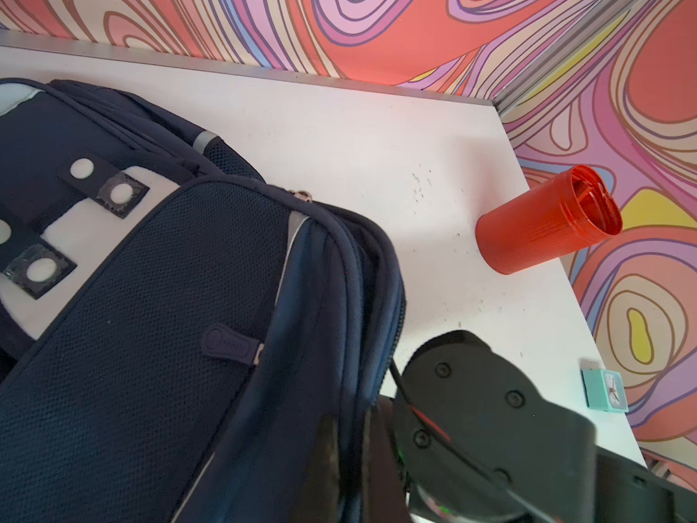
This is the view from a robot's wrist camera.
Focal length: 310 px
Q: Does the navy backpack located at 132,370 fall at a range of less than 8 cm from the camera? Write 1 for yes and 0 for no.
A: 0
Q: Work out how far pixel 689,83 is from the camera's viewpoint. Reply in plain English.
A: The scene depth at pixel 689,83 is 49.8 cm.
Q: How far is pixel 5,262 from me, looking through this camera? Reply in plain English.
A: The estimated depth of pixel 5,262 from the camera is 21.1 cm.
Q: What is the distance between the camera and pixel 32,337? Reply in plain English.
A: The scene depth at pixel 32,337 is 20.0 cm.
Q: What's the camera's distance to pixel 31,220? Reply in plain English.
A: The distance from the camera to pixel 31,220 comes out to 22.5 cm.
Q: Give me the range from the camera to pixel 634,101. Reply in plain English.
A: The estimated depth of pixel 634,101 from the camera is 55.2 cm.
Q: Camera-to-pixel 527,469 range? Reply in plain English.
A: The camera sees pixel 527,469 at a depth of 11.0 cm.
Q: Depth reading at pixel 53,222? Reply in plain English.
A: The image puts pixel 53,222 at a depth of 23.2 cm.
